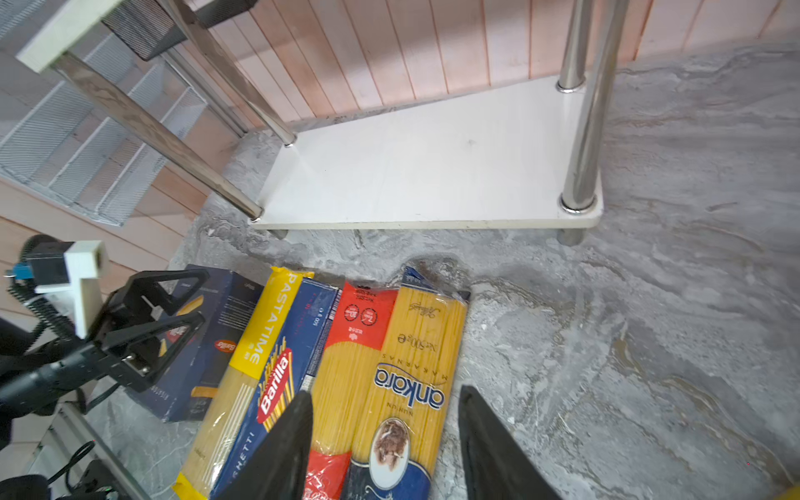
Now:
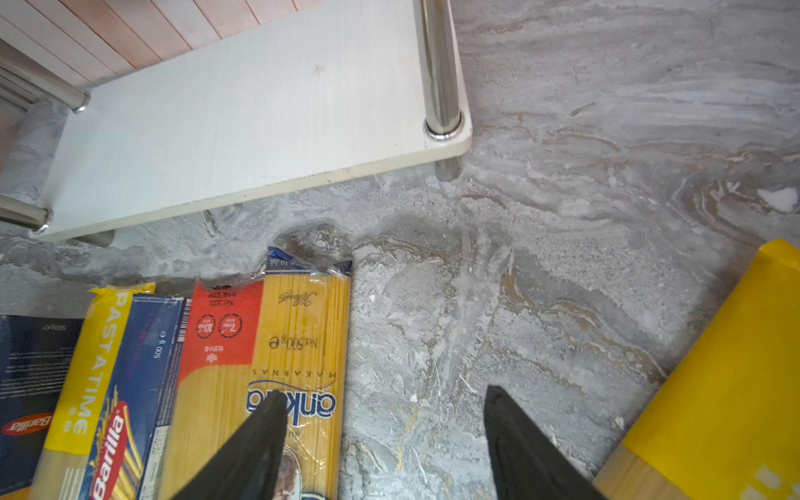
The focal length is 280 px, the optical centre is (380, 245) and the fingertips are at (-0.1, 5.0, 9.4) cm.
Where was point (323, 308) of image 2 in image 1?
[443, 323]
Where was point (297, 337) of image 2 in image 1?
[420, 339]
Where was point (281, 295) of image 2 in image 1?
[411, 304]
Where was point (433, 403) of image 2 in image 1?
[530, 429]
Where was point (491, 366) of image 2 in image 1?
[592, 415]
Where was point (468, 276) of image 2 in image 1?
[578, 331]
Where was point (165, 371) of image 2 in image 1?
[318, 336]
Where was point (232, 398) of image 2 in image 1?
[363, 371]
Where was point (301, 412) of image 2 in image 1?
[416, 397]
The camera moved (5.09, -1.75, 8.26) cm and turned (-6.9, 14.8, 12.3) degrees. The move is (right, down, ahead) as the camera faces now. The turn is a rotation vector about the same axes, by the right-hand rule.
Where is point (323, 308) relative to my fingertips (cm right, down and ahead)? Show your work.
In image 1: (443, 323)
Lens distortion: small
Without the rotation = (443, 323) rotated by (6.9, -14.8, -12.3) degrees = (380, 279)
Parallax in x = 380 − 323 = 57 px
Pixels from centre = 380 − 380 = 0 px
Depth = (focal length × move right − pixels from centre × move ahead) ÷ parallax = (280 × 5.09 − 0 × 8.26) ÷ 57 = (1425.2 − 0) ÷ 57 = 1425.2 ÷ 57 = 25.0 cm
Right of the camera ≈ -5.1 cm
Down from the camera ≈ 5.4 cm
Offset = (right, down, depth) − fingertips = (-5.1, 5.4, 25.0) − (-0.1, 5.0, 9.4) = (-5.0, 0.4, 15.6) cm
Between the fingers? no
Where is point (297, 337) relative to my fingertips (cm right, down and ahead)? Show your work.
In image 1: (420, 339)
Lens distortion: small
Without the rotation = (420, 339) rotated by (6.9, -14.8, -12.3) degrees = (362, 299)
Parallax in x = 362 − 297 = 65 px
Pixels from centre = 362 − 380 = -18 px
Depth = (focal length × move right − pixels from centre × move ahead) ÷ parallax = (280 × 5.09 − (-18) × 8.26) ÷ 65 = (1425.2 − (-148.68)) ÷ 65 = 1573.88 ÷ 65 = 24.2 cm
Right of the camera ≈ -7.2 cm
Down from the camera ≈ 7.5 cm
Offset = (right, down, depth) − fingertips = (-7.2, 7.5, 24.2) − (-0.1, 5.0, 9.4) = (-7.1, 2.5, 14.8) cm
Between the fingers? no
